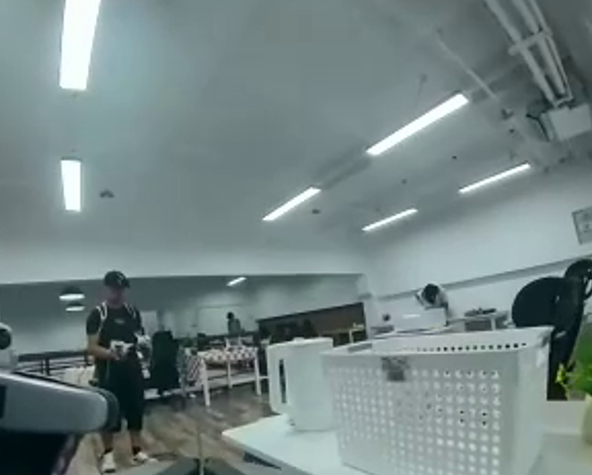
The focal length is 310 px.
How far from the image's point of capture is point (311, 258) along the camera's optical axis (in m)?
6.46

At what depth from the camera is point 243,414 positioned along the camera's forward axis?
11.226 ft

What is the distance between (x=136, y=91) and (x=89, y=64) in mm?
1508

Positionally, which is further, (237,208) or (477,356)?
(237,208)

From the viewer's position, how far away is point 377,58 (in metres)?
3.50

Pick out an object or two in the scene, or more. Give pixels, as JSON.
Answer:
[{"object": "person", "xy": [116, 362]}]

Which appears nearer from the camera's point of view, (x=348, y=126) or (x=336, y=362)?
(x=336, y=362)

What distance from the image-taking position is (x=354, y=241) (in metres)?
7.07

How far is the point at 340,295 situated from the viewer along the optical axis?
6502 mm

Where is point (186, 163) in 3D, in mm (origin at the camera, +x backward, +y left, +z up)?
(-4638, 1633, 1194)

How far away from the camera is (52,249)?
4085mm

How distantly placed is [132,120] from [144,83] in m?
0.61

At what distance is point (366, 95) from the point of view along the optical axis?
161.29 inches

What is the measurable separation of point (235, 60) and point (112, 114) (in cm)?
155.0

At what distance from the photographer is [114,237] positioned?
15.558ft

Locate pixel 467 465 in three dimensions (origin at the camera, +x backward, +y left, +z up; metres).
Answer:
(-0.346, -0.252, -0.283)

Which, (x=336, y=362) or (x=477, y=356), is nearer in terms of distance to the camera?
(x=477, y=356)

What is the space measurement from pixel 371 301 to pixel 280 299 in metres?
2.06
